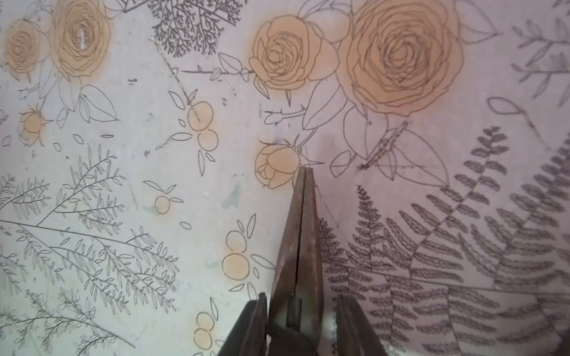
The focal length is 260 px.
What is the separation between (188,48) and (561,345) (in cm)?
15.8

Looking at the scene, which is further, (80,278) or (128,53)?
(80,278)

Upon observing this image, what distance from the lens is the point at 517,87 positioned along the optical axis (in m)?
0.08

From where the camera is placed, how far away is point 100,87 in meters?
0.12

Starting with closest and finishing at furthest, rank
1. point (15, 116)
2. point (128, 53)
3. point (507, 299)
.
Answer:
point (507, 299)
point (128, 53)
point (15, 116)

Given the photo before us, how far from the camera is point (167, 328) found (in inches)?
4.84

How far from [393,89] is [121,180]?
0.12 m

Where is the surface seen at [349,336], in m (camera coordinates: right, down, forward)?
(0.020, 0.045, 0.080)

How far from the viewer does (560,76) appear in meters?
0.07

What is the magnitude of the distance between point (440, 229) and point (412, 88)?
45mm

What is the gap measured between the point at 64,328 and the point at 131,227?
0.07 m

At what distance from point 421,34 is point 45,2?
15.8cm

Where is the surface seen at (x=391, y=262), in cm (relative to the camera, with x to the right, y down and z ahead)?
(3.8, 2.8, 9.2)

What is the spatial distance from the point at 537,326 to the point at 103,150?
17.5 centimetres

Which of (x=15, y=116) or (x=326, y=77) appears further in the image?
(x=15, y=116)

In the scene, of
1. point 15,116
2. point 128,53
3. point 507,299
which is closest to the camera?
point 507,299

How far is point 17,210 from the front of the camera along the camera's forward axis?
0.458 ft

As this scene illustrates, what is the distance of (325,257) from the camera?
3.87 inches

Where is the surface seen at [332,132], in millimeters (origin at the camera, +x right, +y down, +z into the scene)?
(17, -15, 93)

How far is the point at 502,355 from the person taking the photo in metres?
0.09

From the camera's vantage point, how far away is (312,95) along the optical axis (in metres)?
0.09

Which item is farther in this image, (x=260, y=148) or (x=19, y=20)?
(x=19, y=20)

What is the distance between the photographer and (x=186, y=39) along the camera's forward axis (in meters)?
0.10
